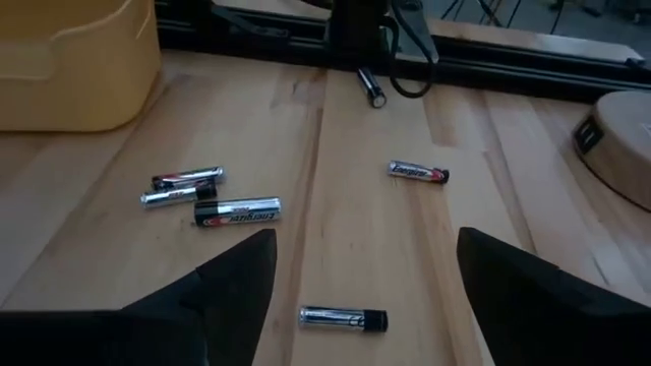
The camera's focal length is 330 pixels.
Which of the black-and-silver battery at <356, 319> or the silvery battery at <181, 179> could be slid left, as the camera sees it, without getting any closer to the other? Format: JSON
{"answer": "the silvery battery"}
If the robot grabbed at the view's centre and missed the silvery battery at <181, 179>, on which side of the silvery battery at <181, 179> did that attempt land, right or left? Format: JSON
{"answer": "right"}
